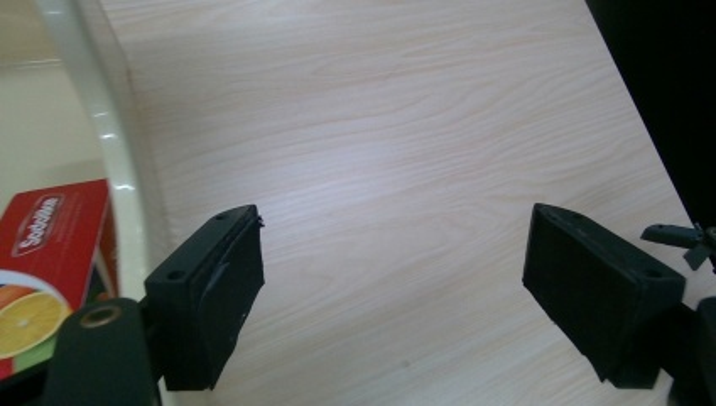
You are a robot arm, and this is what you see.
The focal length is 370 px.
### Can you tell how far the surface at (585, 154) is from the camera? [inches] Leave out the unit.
16.2

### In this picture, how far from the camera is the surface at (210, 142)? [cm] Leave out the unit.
30.2

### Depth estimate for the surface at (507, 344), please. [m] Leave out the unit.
0.333

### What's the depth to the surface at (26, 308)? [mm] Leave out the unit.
157

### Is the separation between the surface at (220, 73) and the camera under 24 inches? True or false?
true

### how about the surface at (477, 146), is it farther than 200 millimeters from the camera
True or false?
true

